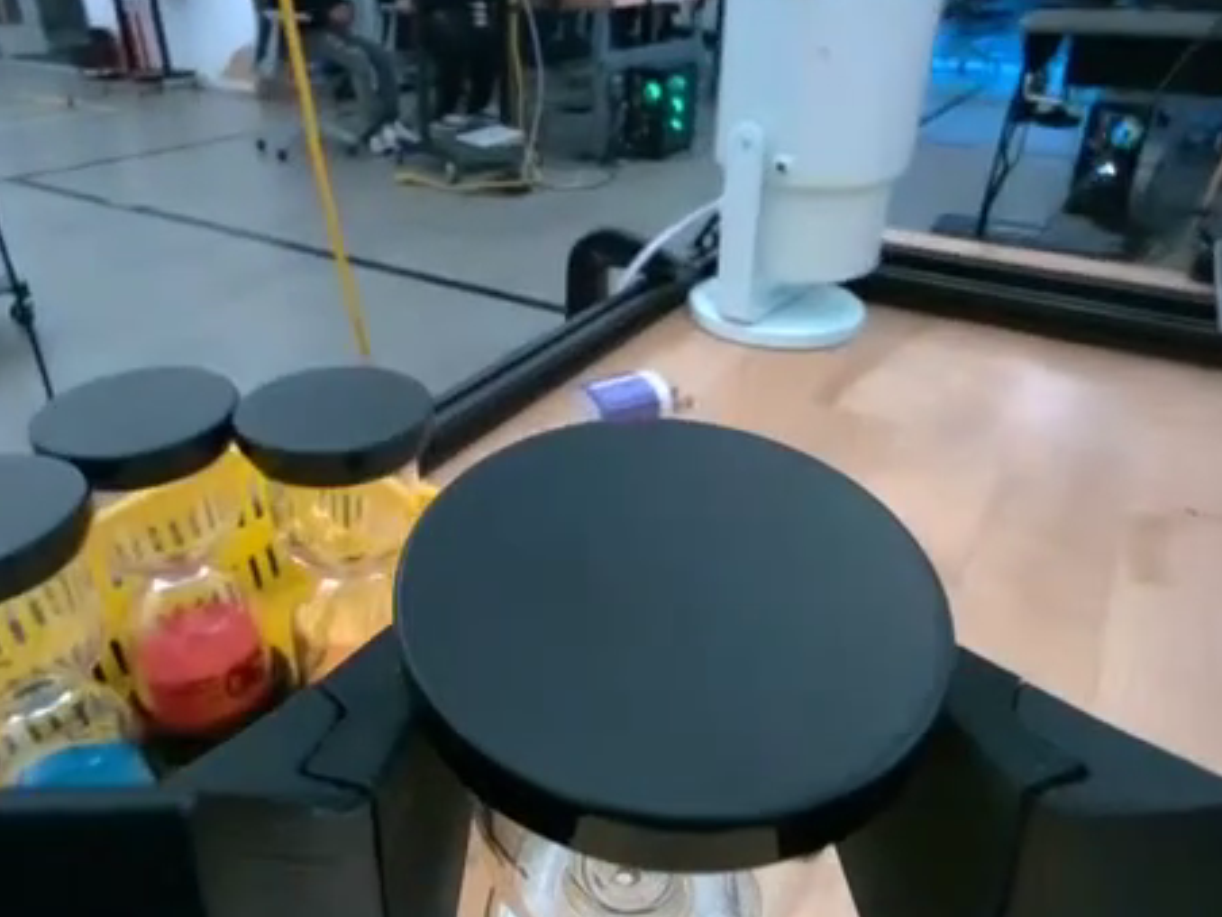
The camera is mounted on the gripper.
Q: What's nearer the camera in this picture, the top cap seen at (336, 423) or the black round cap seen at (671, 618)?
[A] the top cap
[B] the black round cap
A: [B]
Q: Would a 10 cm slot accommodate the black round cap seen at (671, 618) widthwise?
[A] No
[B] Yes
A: [B]
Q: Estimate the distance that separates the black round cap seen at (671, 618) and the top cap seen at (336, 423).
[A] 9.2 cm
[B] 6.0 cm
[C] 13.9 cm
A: [C]
